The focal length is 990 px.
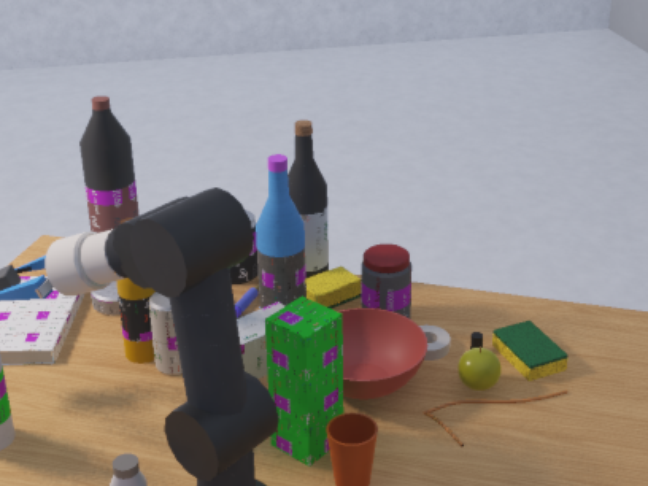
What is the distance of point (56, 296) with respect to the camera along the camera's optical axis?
1.706 m

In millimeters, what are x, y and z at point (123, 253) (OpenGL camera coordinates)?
(-256, -13, -1288)

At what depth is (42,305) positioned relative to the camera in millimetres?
1681

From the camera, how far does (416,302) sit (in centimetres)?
171.2

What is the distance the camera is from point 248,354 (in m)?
1.498

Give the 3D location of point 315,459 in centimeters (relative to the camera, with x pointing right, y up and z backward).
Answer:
(-1.1, -29.1, -136.1)

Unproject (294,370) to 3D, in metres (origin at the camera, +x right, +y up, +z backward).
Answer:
(-0.037, -0.164, -1.297)

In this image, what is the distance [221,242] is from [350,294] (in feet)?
2.208

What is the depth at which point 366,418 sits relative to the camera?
1.308m

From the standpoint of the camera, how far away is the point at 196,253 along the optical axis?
1.039 metres

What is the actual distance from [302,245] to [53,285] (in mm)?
396

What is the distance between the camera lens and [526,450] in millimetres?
1372

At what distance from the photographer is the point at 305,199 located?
1.666 meters

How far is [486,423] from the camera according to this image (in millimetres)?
1425
